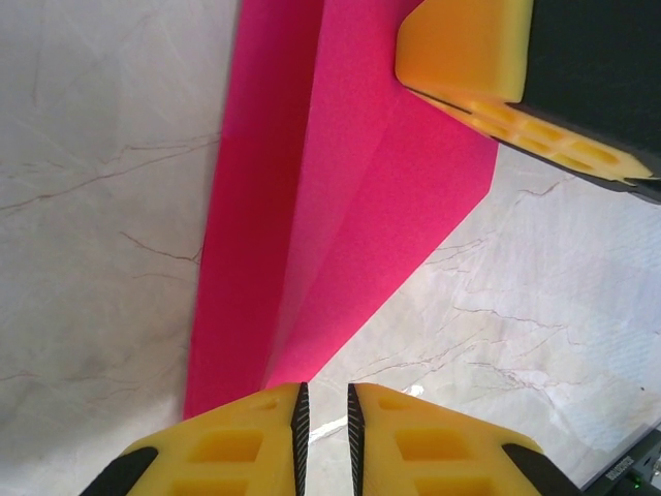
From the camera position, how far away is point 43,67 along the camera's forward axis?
0.068 metres

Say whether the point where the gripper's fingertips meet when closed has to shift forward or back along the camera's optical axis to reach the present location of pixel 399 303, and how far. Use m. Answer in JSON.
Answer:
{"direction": "forward", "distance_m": 0.043}

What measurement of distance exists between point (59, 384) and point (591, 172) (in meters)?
0.135

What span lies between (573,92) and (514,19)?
18 millimetres

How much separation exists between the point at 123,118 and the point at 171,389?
0.205 ft

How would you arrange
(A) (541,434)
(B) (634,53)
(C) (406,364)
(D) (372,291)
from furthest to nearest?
(A) (541,434), (C) (406,364), (D) (372,291), (B) (634,53)

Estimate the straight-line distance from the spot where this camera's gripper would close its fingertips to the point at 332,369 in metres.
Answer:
0.034

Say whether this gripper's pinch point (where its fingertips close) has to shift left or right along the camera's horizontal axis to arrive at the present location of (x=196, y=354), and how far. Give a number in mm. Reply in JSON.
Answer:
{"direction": "left", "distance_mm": 32}

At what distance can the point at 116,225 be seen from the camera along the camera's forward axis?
81mm

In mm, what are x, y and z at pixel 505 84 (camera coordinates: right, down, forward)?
(35, -32, 78)

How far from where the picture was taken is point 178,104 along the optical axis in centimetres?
8.2

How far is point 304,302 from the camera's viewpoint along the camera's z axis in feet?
0.346

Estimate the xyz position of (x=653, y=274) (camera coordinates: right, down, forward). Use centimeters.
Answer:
(22.6, 1.7, 27.6)

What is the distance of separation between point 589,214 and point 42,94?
0.220 m

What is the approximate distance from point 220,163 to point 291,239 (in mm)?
24

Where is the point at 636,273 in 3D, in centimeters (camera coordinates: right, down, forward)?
(20.1, 1.5, 25.8)

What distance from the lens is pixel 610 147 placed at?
0.252 ft

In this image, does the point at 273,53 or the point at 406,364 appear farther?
the point at 406,364

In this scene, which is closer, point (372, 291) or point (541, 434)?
point (372, 291)

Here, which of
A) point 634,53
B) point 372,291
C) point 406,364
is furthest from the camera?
point 406,364

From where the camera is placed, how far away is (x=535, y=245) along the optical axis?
0.176 metres

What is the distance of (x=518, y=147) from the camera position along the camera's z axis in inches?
4.60

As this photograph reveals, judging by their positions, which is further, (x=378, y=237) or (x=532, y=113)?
(x=378, y=237)

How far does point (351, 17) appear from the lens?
0.310 ft

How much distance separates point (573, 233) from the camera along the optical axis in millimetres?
194

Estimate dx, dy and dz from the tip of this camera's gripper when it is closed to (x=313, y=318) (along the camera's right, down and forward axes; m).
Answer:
(-0.004, -0.017, 0.016)

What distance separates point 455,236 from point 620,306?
0.188 metres
